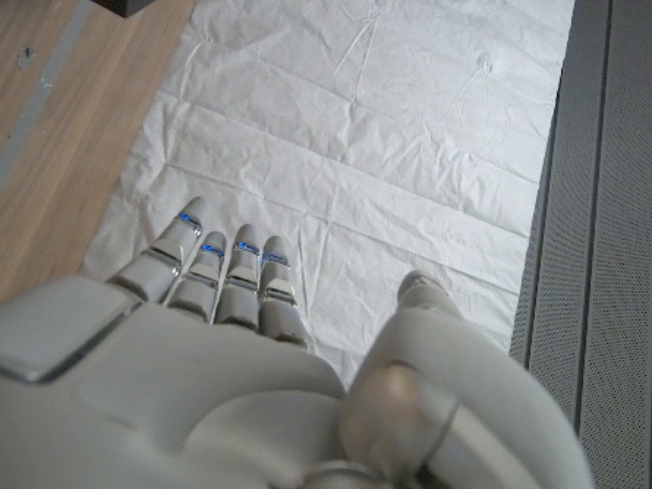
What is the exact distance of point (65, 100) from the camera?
0.871ft

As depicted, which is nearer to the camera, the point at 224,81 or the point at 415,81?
the point at 224,81

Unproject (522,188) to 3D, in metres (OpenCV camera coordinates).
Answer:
(0.442, -0.119, 0.801)

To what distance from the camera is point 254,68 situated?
57.7cm

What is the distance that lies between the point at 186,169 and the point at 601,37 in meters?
2.03

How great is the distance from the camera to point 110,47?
1.029 ft

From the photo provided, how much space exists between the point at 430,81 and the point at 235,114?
0.43m

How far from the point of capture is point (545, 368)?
1389mm

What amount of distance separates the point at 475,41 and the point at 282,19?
0.46m

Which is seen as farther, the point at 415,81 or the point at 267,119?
the point at 415,81

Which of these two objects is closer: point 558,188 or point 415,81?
point 415,81

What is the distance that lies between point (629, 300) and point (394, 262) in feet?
3.52

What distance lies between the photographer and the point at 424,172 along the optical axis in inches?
27.58

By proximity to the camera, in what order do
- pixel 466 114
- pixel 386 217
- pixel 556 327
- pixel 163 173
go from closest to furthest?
1. pixel 163 173
2. pixel 386 217
3. pixel 466 114
4. pixel 556 327

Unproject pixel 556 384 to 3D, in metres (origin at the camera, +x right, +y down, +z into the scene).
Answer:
(0.858, 0.490, 1.340)

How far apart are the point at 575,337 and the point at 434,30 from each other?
1185 millimetres

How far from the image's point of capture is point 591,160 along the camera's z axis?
1.51m

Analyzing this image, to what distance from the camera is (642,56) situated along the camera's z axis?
1.48m

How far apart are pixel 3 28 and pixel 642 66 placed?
201.4cm

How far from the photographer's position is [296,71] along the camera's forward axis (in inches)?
23.90

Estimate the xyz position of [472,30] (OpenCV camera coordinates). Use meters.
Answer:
(0.327, -0.452, 0.784)

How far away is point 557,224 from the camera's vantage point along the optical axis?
1.54 m

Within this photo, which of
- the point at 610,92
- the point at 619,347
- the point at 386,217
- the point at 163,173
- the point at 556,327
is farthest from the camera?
the point at 610,92
